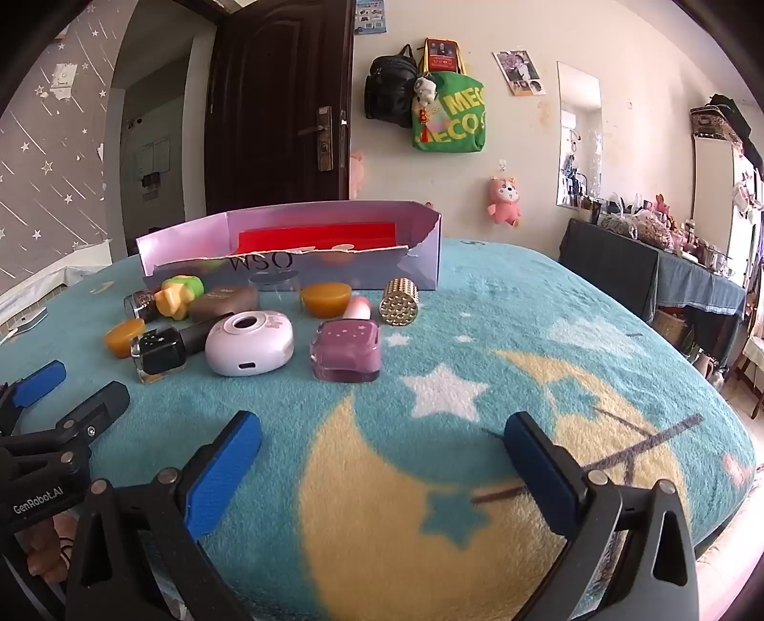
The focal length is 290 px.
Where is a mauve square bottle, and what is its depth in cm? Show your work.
Position in the image: (346, 354)
Opposite edges: (310, 350), (380, 350)
Size in the image = 380 - 310 = 70 px
Real size: about 3.4 cm
Distance = focal length * real size / size in the image = 290 * 3.4 / 70 = 14.1 cm
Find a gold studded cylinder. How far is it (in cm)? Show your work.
Position in the image: (399, 307)
Opposite edges: (383, 296), (418, 307)
Size in the image = sqrt((418 - 383)^2 + (307 - 296)^2) = 37 px
Real size: about 2.4 cm
Distance = focal length * real size / size in the image = 290 * 2.4 / 37 = 18.8 cm
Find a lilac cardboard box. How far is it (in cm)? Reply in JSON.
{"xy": [200, 246], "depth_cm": 34.3}
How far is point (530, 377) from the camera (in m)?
0.141
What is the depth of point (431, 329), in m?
0.190
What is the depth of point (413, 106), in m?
0.916
